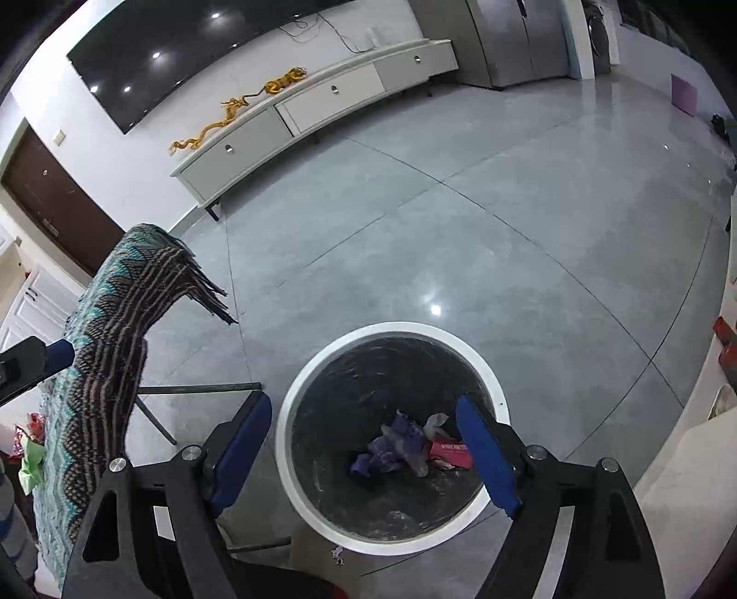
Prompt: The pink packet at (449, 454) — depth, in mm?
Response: 387 mm

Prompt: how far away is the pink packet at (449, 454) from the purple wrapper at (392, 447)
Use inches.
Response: 3.7 in

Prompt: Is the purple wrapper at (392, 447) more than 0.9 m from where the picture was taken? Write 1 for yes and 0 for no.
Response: 0

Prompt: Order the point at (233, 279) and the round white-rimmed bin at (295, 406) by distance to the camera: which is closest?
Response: the round white-rimmed bin at (295, 406)

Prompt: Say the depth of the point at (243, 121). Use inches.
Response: 42.3 in

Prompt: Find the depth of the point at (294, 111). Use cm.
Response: 115.2 cm

